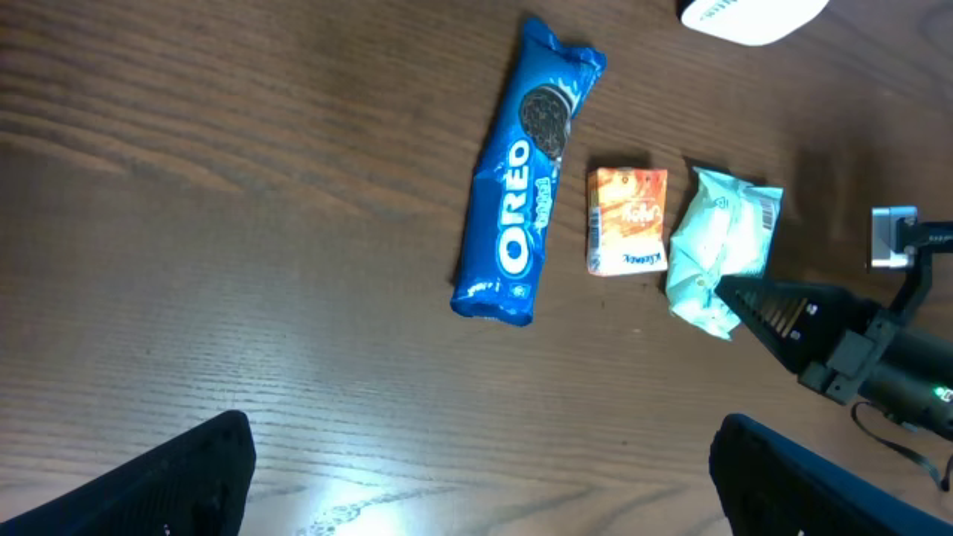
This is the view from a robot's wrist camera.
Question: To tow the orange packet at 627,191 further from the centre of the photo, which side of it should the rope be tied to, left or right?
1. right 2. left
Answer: 1

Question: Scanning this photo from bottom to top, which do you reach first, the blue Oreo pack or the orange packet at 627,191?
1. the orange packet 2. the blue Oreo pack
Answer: 1

